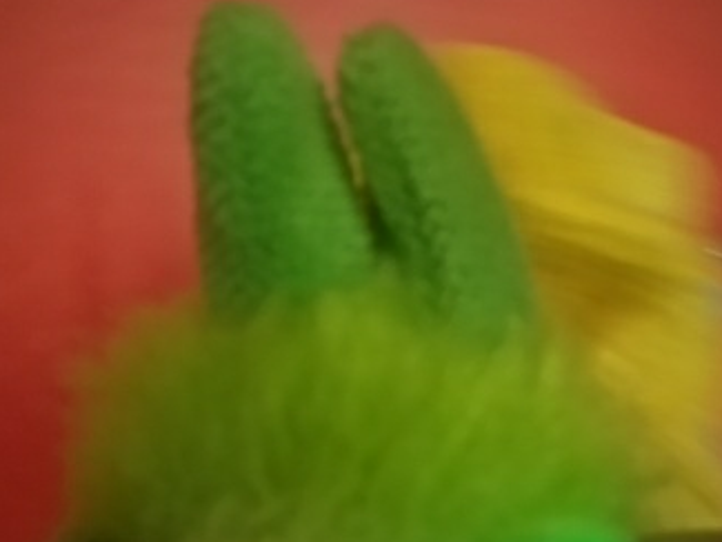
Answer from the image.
Compute the depth of point (3, 112) in camera coordinates. Use m. Leave out the unit.

0.126

Please tell me the depth of point (716, 9) as seen from the camera. Use m. Leave out the unit.

0.147

In terms of distance from the camera, does point (21, 420) exceed point (700, 198)?

nope

Taking 0.2 m as the threshold, is point (647, 103) beyond it from the camera?

nope

